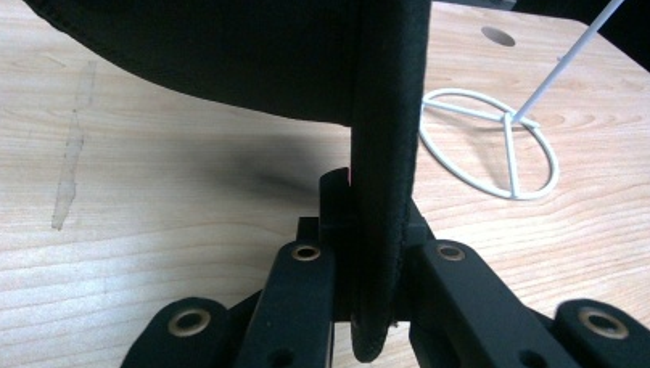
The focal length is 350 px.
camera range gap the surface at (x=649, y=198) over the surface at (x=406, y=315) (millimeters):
232
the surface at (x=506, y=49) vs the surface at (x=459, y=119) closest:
surface at (x=459, y=119)
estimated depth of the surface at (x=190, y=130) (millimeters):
235
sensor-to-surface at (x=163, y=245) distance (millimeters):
182
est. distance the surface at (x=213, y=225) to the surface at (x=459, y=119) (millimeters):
239
